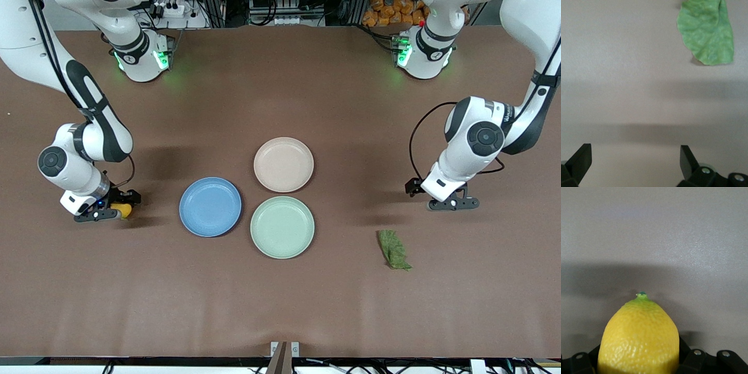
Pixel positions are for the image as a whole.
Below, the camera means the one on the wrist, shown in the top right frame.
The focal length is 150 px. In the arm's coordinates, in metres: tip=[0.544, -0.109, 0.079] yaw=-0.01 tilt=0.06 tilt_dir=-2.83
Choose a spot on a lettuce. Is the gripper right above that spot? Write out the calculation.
Lettuce: at (707, 32)
Spot straight below the gripper: (642, 127)
Error right in the image ≈ 0.099 m
Error up in the image ≈ 0.145 m
Image right, in the arm's axes = (cos(yaw), sin(yaw)) = (cos(-0.01), sin(-0.01)) = (1.000, -0.010)
Image up, in the arm's axes = (-sin(yaw), cos(yaw)) = (0.010, 1.000)
Move = error right * image right + error up * image up = 0.099 * (1.000, -0.010) + 0.145 * (0.010, 1.000) = (0.100, 0.144) m
Goal = tip + move = (0.544, -0.109) + (0.100, 0.144) = (0.644, 0.035) m
Length of the move = sqrt(0.100^2 + 0.144^2) = 0.175 m
Lined up (within 0.02 m)? 0.175 >= 0.02, so no
